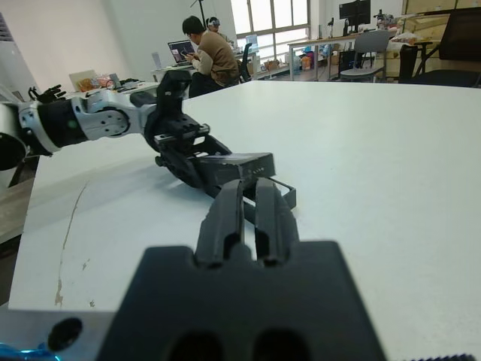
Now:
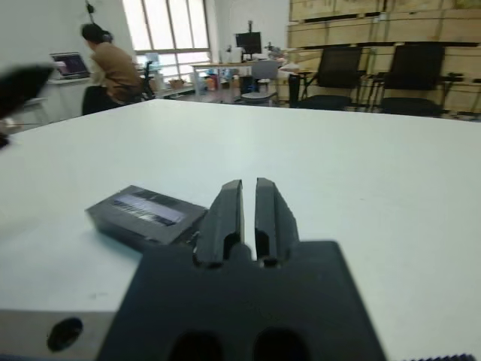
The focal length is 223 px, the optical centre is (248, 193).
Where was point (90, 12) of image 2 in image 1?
[200, 0]
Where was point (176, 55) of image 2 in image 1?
[274, 35]
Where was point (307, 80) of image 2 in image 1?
[426, 51]
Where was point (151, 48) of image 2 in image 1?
[251, 30]
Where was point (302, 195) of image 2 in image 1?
[401, 184]
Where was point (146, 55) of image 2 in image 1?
[246, 38]
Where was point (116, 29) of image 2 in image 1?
[222, 14]
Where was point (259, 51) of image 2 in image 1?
[367, 21]
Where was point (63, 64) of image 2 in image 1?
[177, 52]
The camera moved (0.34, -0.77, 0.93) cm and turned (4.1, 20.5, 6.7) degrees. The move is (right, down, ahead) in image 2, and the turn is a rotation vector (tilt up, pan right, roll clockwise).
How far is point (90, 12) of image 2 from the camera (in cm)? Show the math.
Match in image 1: (200, 0)
Lens distortion: too large to triangulate
Estimated depth ≈ 285.2 cm
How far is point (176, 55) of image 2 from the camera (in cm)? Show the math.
Match in image 1: (274, 35)
Lens distortion: small
Corrected for the turn = (274, 35) rotated by (-4.1, -20.5, -6.7) degrees = (176, 55)
Parallax in x = 176 − 176 = 0 px, too small to triangulate
Estimated depth ≈ 420.8 cm
